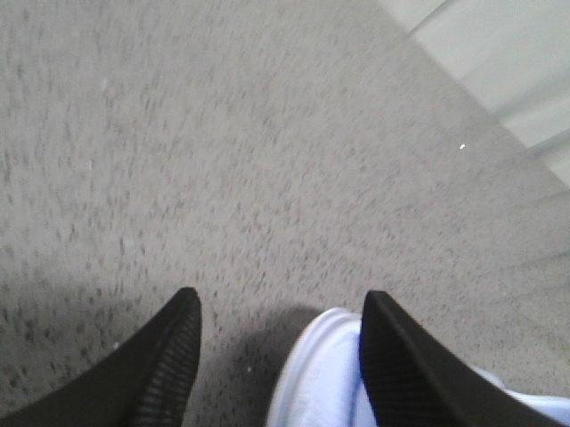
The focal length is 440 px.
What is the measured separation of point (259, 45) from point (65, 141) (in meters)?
0.155

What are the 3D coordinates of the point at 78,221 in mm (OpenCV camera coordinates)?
(-83, 10, 177)

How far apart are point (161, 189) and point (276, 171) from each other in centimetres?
7.8

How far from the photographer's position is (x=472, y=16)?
452mm

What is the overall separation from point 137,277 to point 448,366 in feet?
0.453

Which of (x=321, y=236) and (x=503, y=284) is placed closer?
(x=321, y=236)

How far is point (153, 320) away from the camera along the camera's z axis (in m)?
0.091

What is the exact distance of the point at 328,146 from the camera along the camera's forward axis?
0.305 m

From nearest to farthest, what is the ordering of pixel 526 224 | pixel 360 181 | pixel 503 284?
pixel 360 181 → pixel 503 284 → pixel 526 224

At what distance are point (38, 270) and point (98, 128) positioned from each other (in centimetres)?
6.8

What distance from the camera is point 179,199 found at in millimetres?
211

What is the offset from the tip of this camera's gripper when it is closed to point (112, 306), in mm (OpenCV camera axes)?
(-67, 10, 57)

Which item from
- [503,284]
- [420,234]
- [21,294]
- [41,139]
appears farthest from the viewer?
[503,284]

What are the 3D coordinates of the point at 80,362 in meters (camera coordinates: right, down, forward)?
(-0.073, 0.060, 0.159)

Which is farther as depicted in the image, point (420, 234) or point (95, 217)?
point (420, 234)

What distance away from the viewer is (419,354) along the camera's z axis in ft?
0.272

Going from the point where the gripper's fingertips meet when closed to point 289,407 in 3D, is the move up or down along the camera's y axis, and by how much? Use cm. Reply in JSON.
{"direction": "down", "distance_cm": 4.8}

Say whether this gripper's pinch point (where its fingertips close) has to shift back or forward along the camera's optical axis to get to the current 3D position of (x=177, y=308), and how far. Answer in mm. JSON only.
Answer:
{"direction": "back", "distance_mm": 20}

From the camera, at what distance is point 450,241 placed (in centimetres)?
36.4

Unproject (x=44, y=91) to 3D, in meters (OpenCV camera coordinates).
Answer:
(-0.102, -0.044, 0.188)

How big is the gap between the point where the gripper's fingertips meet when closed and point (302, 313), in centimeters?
12.1

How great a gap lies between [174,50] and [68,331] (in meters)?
0.156

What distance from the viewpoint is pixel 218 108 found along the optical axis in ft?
0.822

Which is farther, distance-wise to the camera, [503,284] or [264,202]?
[503,284]

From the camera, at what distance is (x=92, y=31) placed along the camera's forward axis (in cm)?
21.4

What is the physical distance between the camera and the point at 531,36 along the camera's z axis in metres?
0.472

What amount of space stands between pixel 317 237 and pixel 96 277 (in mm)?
129
